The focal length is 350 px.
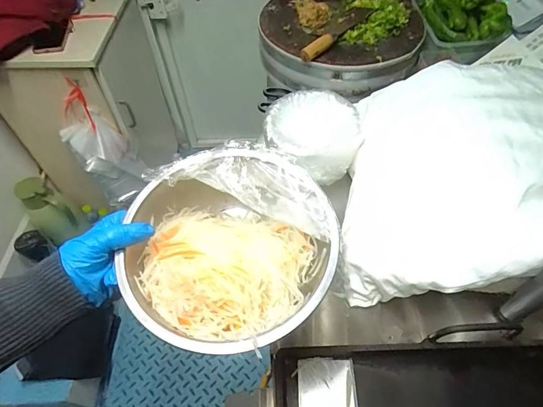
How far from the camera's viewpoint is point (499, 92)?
1.874 feet

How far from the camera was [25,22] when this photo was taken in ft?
4.337

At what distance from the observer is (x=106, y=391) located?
1.176 m

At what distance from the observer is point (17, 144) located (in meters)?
1.359

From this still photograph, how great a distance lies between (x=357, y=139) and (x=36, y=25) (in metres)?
1.390

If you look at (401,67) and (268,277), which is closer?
(268,277)

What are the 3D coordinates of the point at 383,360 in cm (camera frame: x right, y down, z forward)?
(14.2, 19.9, 44.8)

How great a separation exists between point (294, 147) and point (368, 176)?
0.418 ft

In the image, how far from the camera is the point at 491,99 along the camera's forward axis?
555 mm

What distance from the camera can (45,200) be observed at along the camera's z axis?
117.7 cm

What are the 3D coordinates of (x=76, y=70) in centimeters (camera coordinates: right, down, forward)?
(-59.0, -40.4, 107.0)

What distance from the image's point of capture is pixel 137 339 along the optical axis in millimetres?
1264

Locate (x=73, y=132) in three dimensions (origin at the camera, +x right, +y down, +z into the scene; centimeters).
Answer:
(-62.9, -22.6, 112.4)

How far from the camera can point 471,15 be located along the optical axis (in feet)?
2.854

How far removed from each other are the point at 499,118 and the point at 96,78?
1.059 m

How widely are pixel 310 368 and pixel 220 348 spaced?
7.06 inches

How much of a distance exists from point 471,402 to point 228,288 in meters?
0.332

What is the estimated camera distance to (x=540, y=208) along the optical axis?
0.438 meters

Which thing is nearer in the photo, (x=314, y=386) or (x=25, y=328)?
(x=25, y=328)

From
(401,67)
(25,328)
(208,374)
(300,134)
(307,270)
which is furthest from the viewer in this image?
(208,374)

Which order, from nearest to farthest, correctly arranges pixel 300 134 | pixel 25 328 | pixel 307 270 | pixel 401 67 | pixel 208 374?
1. pixel 25 328
2. pixel 307 270
3. pixel 300 134
4. pixel 401 67
5. pixel 208 374

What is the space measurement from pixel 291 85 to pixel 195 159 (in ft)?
1.584

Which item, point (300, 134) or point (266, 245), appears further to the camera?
point (300, 134)
